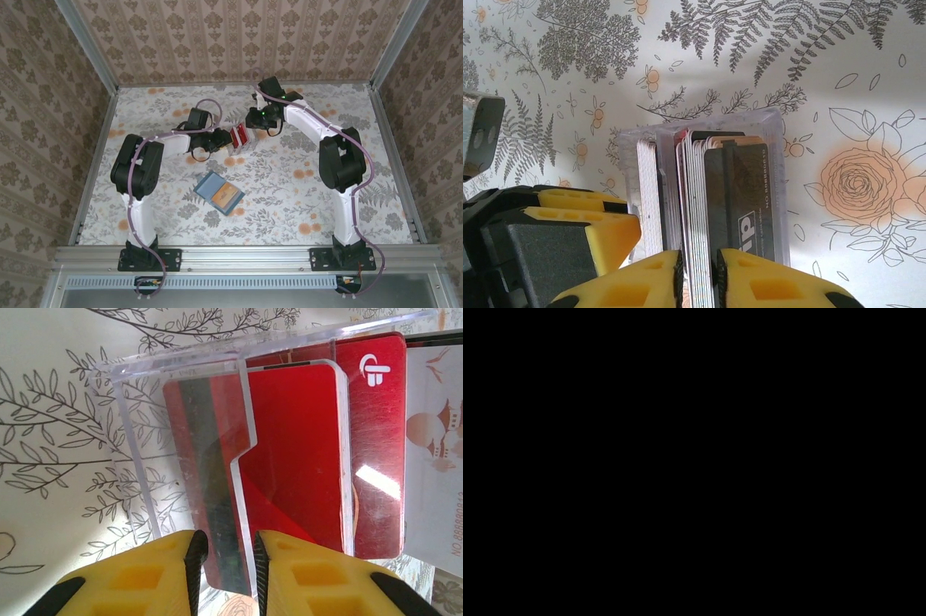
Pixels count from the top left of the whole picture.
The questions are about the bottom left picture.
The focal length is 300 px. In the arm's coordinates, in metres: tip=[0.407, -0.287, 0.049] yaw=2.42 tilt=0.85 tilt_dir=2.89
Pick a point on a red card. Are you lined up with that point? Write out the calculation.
Red card: at (296, 457)
Spot straight below the gripper: (227, 543)
Error right in the image: about 0.011 m
Error up in the image: about 0.028 m
Image right, in the arm's axes = (cos(yaw), sin(yaw)) = (cos(2.42), sin(2.42)) = (-0.751, 0.661)
Image up, in the arm's axes = (-sin(yaw), cos(yaw)) = (-0.661, -0.751)
Move = error right * image right + error up * image up = 0.011 * (-0.751, 0.661) + 0.028 * (-0.661, -0.751) = (-0.027, -0.014) m
Target = tip + move = (0.407, -0.287) + (-0.027, -0.014) = (0.380, -0.301) m
Distance to move = sqrt((-0.027)^2 + (-0.014)^2) = 0.030 m
Lined up (within 0.02 m)? 0.030 >= 0.02, so no
